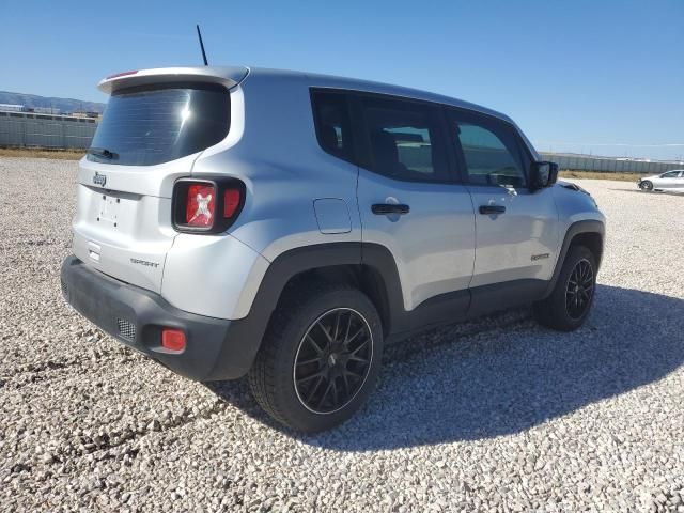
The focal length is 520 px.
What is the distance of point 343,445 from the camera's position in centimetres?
277

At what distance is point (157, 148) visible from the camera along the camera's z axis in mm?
2553

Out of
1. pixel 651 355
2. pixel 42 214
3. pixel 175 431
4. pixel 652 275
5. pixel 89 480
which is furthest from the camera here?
pixel 42 214

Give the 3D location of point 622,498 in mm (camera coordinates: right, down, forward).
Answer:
(1320, 1139, 2449)

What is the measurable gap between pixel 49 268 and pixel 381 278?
4.42 metres

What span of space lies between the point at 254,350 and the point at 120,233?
0.94 metres

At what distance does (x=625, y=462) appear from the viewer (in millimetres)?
2744

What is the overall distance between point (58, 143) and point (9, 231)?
32.1 metres

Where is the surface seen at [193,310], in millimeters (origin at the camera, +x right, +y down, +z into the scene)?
(-672, 245, 2361)

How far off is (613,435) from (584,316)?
199 centimetres

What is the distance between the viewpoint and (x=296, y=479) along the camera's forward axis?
2.45 m

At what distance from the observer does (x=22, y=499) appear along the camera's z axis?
7.16ft

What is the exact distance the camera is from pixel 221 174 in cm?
233

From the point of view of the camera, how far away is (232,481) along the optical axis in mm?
2395

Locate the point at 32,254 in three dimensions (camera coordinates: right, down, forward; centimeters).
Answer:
(-375, -2, 632)

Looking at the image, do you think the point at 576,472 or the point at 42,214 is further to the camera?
the point at 42,214

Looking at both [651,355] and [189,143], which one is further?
[651,355]

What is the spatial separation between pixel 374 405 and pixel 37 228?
23.2 ft

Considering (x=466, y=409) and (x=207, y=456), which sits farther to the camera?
(x=466, y=409)

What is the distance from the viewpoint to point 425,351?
13.3 ft

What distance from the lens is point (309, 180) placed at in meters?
2.60

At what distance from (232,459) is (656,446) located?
233 centimetres

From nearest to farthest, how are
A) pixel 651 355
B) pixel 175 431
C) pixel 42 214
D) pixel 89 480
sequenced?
pixel 89 480, pixel 175 431, pixel 651 355, pixel 42 214
